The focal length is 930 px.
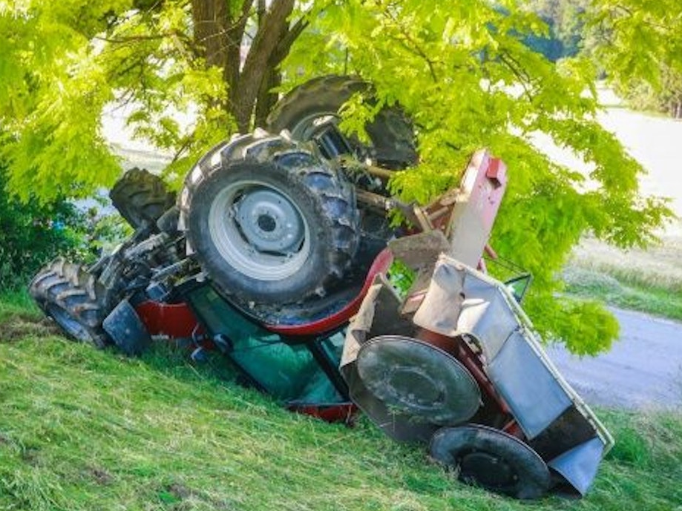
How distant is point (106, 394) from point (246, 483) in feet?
4.94

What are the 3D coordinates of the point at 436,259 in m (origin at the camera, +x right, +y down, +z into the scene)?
(0.55, 0.02, 5.33)

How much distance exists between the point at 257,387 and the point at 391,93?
2420 mm

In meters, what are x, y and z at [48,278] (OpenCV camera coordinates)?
(-2.35, 0.19, 7.42)

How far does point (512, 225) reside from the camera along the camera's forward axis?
693 centimetres

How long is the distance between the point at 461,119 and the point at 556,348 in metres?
8.49

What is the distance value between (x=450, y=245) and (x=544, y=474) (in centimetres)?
138

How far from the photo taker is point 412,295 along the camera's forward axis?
17.1ft

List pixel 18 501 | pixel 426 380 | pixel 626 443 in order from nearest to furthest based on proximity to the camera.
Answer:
pixel 18 501, pixel 426 380, pixel 626 443

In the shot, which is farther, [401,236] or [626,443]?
[626,443]

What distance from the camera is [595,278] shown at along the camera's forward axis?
20.3 m

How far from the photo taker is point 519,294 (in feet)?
22.4

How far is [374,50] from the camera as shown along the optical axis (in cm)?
743

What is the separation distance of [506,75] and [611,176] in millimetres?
1251

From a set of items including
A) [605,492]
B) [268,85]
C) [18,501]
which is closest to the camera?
[18,501]

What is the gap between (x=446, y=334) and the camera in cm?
481

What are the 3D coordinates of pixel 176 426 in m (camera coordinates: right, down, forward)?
(-0.91, 0.94, 5.09)

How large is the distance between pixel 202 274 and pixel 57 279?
149 cm

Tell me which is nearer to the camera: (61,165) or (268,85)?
(61,165)

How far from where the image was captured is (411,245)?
17.7 feet

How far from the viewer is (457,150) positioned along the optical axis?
22.6 ft

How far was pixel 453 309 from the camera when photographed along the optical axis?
4.86m

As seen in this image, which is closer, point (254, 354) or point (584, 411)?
point (584, 411)
